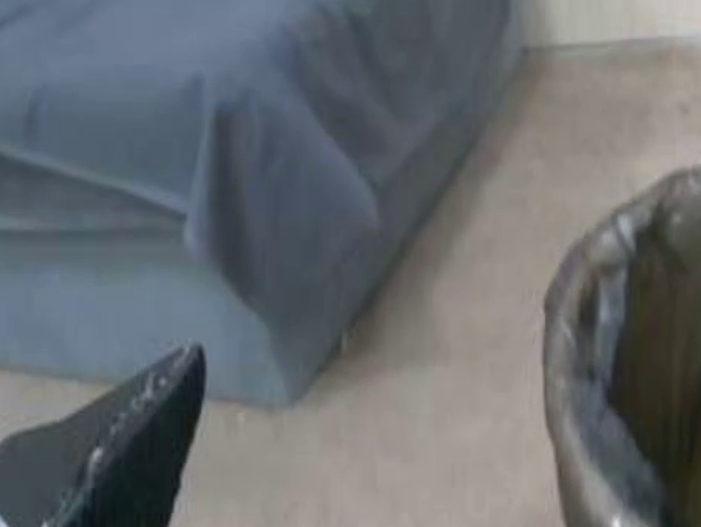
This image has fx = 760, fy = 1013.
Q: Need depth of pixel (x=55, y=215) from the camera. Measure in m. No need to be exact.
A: 0.84 m
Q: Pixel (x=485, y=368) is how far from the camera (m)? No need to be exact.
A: 0.80 m
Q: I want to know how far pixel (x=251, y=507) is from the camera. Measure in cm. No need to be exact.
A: 74 cm
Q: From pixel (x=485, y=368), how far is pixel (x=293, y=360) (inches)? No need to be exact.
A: 8 in
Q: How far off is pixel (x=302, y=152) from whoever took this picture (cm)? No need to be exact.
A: 71 cm
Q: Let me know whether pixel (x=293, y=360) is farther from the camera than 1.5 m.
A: No
